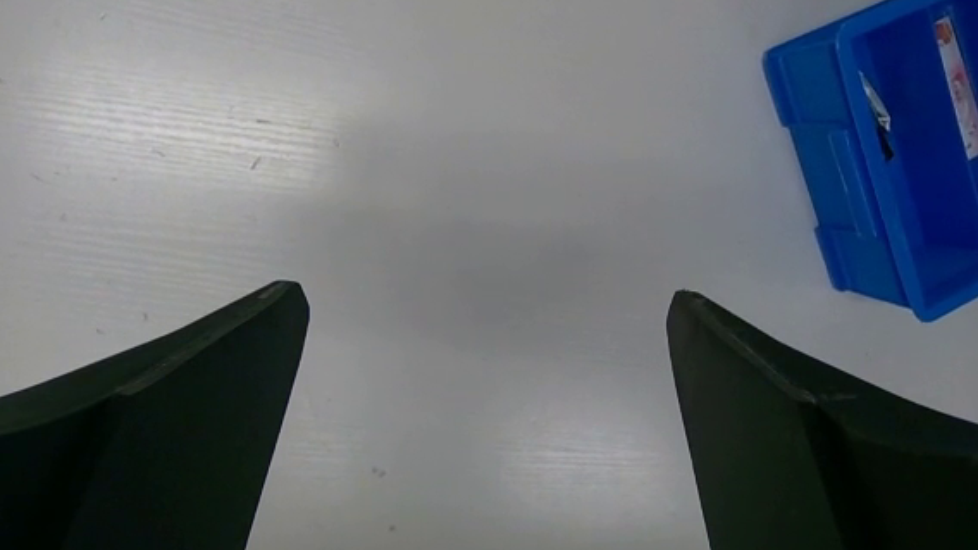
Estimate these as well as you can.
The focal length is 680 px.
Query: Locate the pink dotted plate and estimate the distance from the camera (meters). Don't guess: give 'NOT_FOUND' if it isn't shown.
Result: NOT_FOUND
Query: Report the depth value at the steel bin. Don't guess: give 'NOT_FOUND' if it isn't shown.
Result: NOT_FOUND
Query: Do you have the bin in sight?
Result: Yes.
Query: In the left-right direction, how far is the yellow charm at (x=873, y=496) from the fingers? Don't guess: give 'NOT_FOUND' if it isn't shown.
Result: NOT_FOUND
